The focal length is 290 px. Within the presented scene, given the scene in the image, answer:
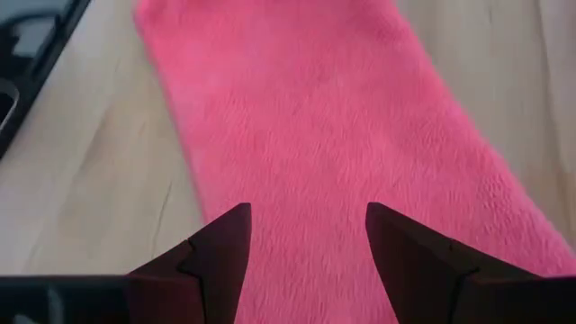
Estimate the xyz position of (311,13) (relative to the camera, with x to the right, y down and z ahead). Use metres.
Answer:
(0.019, -0.110, 0.214)

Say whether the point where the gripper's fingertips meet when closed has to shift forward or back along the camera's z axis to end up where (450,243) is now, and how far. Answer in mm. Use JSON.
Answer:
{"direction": "back", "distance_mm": 36}

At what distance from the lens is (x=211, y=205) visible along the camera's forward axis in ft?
0.55

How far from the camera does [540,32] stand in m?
0.19

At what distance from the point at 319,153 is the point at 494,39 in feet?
0.47

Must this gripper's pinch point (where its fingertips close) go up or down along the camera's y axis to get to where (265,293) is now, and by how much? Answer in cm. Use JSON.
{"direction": "down", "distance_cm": 4.8}

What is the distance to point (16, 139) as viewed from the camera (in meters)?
0.20

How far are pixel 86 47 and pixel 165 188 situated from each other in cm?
13.9

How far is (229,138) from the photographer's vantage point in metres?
0.18

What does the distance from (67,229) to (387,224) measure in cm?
17.8

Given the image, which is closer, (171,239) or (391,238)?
(391,238)

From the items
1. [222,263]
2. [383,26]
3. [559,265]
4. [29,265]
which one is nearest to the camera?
[222,263]

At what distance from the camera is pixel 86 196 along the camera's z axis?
0.17m

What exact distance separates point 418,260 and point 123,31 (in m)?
0.25

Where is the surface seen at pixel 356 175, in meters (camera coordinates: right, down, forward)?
(0.040, 0.007, 0.168)

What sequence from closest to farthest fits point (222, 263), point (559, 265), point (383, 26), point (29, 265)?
point (222, 263)
point (559, 265)
point (29, 265)
point (383, 26)

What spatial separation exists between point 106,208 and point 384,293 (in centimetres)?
16.2

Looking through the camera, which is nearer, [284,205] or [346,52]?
[284,205]

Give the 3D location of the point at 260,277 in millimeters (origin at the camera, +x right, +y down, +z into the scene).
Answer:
(-13, 59, 152)

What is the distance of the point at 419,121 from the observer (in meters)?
0.18

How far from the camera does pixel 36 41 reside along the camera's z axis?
0.22 m

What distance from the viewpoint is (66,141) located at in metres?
0.19

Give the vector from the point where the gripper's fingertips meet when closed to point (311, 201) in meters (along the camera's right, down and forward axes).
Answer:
(0.004, 0.003, 0.055)

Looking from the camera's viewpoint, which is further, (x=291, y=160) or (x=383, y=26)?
(x=383, y=26)

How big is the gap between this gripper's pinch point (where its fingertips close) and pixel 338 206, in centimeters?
5.6

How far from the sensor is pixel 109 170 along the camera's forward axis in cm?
18.1

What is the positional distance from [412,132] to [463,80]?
52 mm
